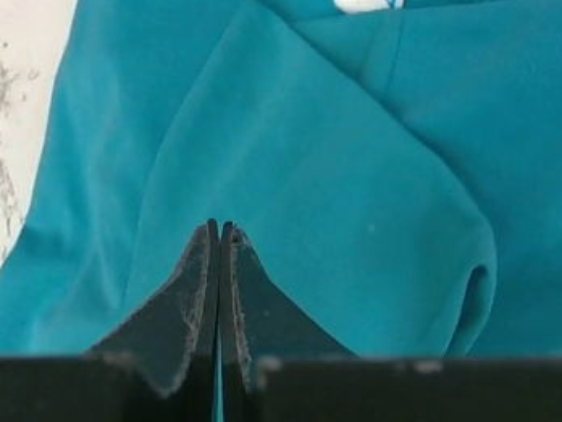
Question: What's the depth to the point at (351,379)?
Answer: 3.5 centimeters

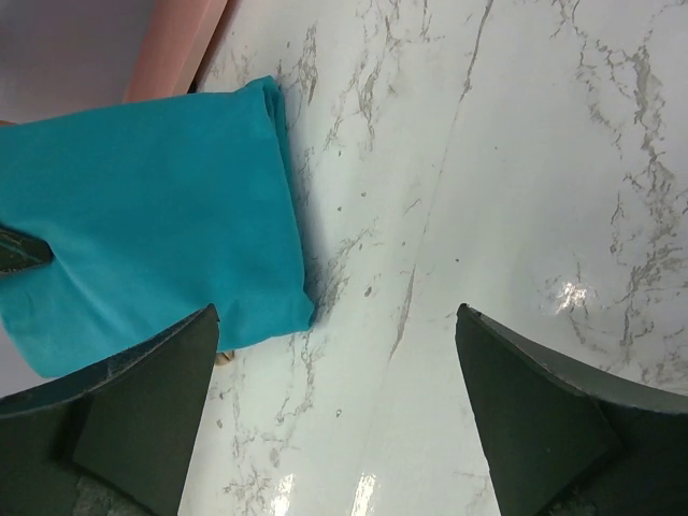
Question: What's the depth to the point at (424,429)?
Answer: 21.0 centimeters

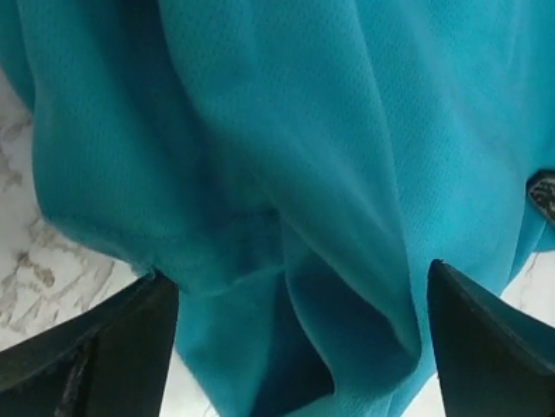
Question: What's the depth to the point at (252,368)?
Answer: 18.0 centimeters

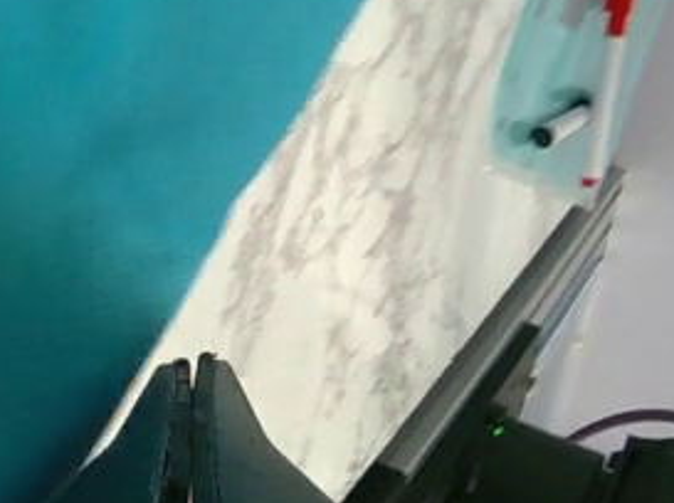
Question: What's the depth to the point at (386,430)?
Answer: 38.5 centimeters

